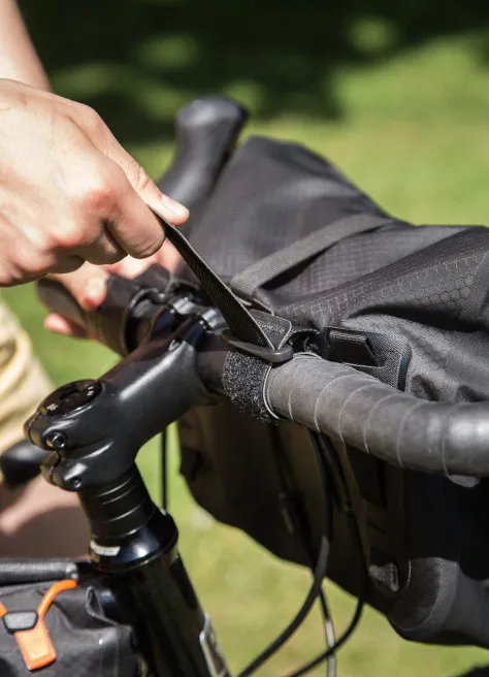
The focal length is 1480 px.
what depth is the black plastic clip at (260,349) at
Approximately 73.9 cm.

what depth is the black bag strap at (303,251) at
Approximately 86.4 cm.

what depth is the point at (380,559) at
Approximately 80.6 cm.

what depth is the point at (59,442) at
Approximately 77.1 cm.

what depth is the point at (476,337) at
Approximately 74.5 cm.

what depth is the point at (437,300) at
Approximately 73.9 cm.

I need the actual distance from the black plastic clip at (260,349) to the black bag strap at (303,251), not the on-screen one.
Approximately 14.0 cm.

